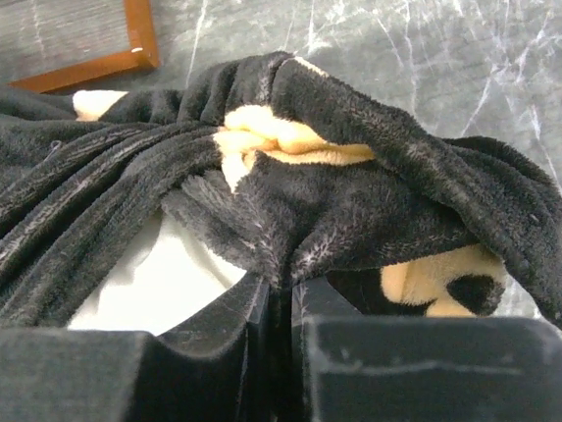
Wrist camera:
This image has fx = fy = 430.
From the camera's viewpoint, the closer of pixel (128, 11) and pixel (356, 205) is pixel (356, 205).
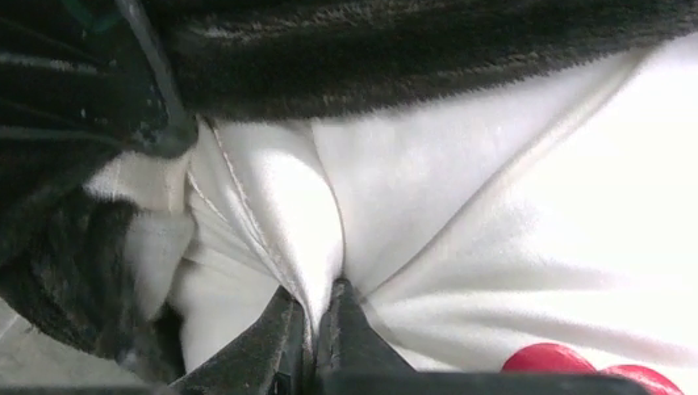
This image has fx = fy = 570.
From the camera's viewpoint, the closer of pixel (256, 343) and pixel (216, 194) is pixel (256, 343).
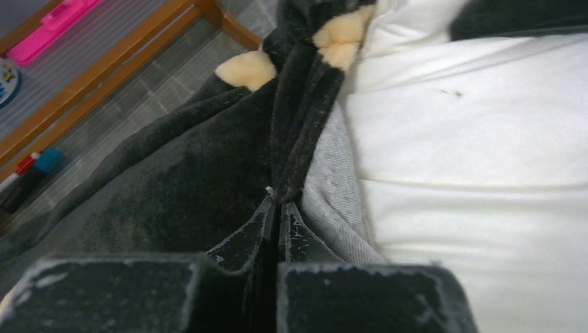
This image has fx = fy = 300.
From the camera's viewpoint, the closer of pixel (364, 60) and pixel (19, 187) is pixel (364, 60).
